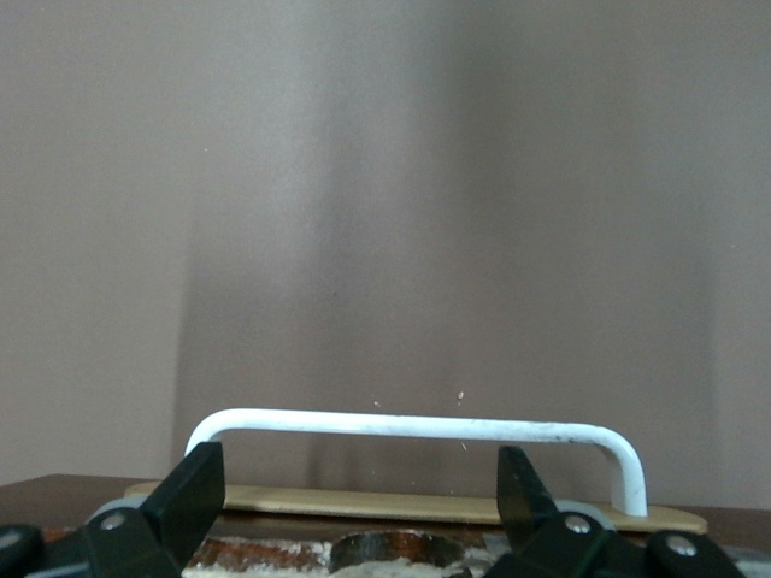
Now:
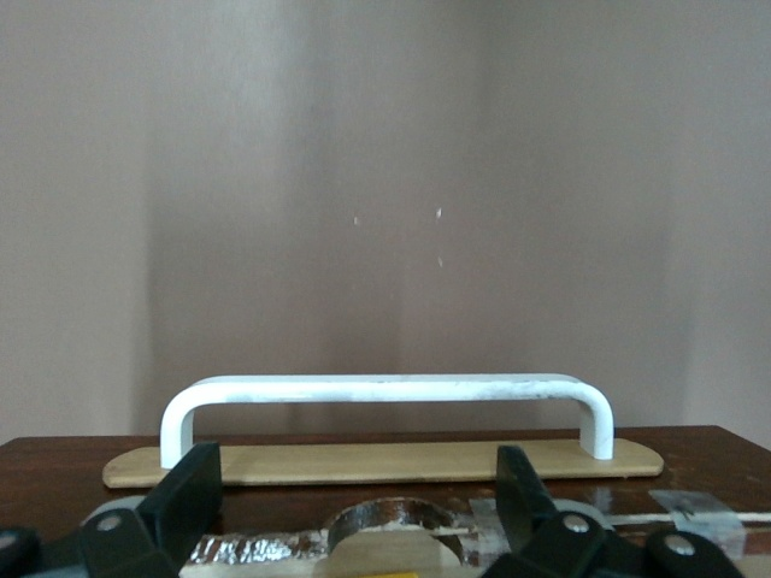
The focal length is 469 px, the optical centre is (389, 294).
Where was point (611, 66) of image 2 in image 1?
[629, 247]
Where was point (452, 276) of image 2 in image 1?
[477, 461]
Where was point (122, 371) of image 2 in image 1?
hidden
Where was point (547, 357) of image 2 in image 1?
hidden
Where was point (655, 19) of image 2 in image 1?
[669, 203]
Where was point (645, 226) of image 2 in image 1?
[686, 407]
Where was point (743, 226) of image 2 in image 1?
out of view
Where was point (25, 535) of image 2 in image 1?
on the gripper
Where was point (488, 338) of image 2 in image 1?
hidden
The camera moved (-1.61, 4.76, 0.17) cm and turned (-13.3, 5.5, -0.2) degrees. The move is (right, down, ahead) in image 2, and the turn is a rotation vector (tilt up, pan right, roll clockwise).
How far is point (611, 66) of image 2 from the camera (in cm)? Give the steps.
Match in image 1: (629, 247)
Lens distortion: small
Corrected for the turn = (629, 247) rotated by (13.3, -5.5, 0.2) degrees = (585, 138)
Parallax in y = 138 − 66 = 72 px
Pixels from centre = 138 − 294 = -156 px
Depth = (focal length × move down − pixels from centre × move ahead) ÷ parallax = (469 × 4.76 − (-156) × 0.17) ÷ 72 = (2232.44 − (-26.52)) ÷ 72 = 2258.96 ÷ 72 = 31.4 cm
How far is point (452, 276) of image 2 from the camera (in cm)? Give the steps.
Match in image 1: (477, 461)
Lens distortion: small
Corrected for the turn = (477, 461) rotated by (13.3, -5.5, 0.2) degrees = (427, 345)
Parallax in y = 345 − 276 = 69 px
Pixels from centre = 345 − 294 = 51 px
Depth = (focal length × move down − pixels from centre × move ahead) ÷ parallax = (469 × 4.76 − 51 × 0.17) ÷ 69 = (2232.44 − 8.67) ÷ 69 = 2223.77 ÷ 69 = 32.2 cm
